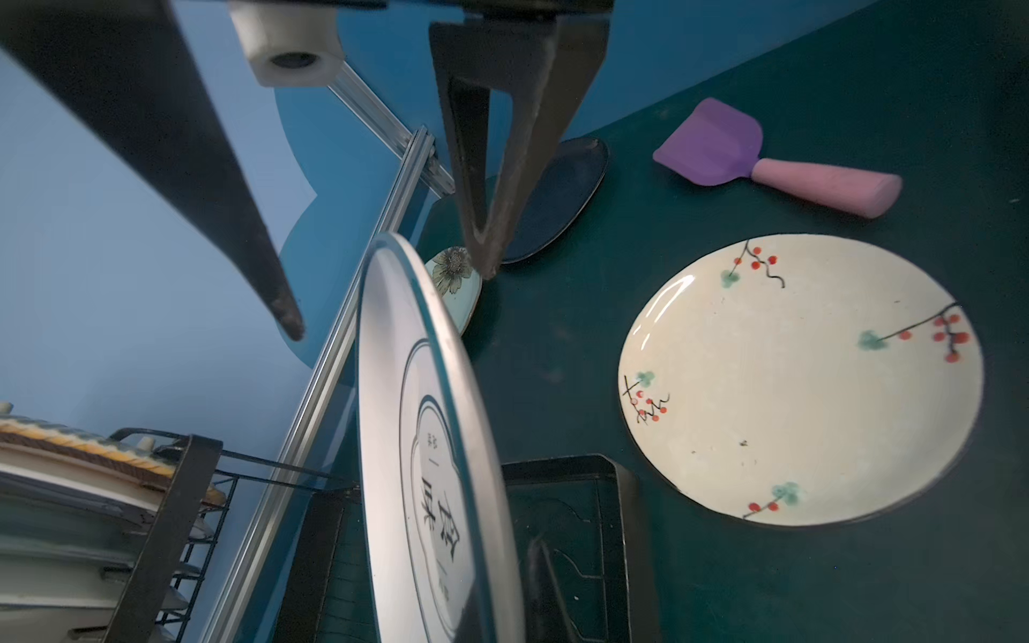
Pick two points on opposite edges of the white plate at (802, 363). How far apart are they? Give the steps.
Physical size ≈ 18.9 cm
Edge pixels: (800, 234), (800, 525)
Size in the image = 525 - 234 = 291 px
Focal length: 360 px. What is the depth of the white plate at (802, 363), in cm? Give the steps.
Distance from the camera = focal length × physical size / size in the image = 360 × 18.9 / 291 = 23.4 cm
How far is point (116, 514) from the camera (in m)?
0.19
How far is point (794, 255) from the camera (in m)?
0.27
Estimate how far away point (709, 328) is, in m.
0.29
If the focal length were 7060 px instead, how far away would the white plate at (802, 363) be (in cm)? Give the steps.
Distance from the camera = focal length × physical size / size in the image = 7060 × 18.9 / 291 = 458.5 cm
